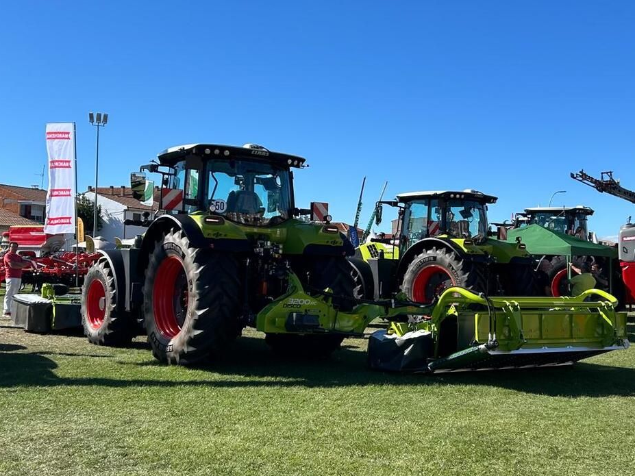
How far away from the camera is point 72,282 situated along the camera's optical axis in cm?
1962

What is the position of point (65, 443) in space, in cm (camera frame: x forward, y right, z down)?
(430, -159, 130)

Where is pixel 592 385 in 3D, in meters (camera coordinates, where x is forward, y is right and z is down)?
(6.68, 2.74, 1.47)

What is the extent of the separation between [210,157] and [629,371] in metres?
5.42

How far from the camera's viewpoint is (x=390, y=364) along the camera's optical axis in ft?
23.2

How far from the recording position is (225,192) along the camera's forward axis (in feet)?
26.5

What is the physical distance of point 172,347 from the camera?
284 inches

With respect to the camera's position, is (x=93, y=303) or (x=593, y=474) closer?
(x=593, y=474)

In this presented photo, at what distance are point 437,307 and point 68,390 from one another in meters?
3.49

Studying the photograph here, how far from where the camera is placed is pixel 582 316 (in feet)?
22.5

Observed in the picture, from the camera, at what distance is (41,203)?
182 ft

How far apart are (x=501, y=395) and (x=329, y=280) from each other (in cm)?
256

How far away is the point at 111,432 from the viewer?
4581 mm

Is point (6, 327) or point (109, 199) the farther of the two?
point (109, 199)

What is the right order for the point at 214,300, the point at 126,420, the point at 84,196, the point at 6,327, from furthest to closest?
the point at 84,196, the point at 6,327, the point at 214,300, the point at 126,420

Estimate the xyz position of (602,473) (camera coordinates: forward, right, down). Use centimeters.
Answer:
(386, 165, 136)

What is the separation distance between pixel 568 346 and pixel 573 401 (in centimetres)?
90

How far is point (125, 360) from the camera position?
7.74 metres

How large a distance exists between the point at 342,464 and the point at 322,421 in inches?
40.4

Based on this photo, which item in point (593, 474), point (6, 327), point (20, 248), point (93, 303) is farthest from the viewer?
point (20, 248)

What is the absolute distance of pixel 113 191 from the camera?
5812cm

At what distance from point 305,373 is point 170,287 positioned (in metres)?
1.95
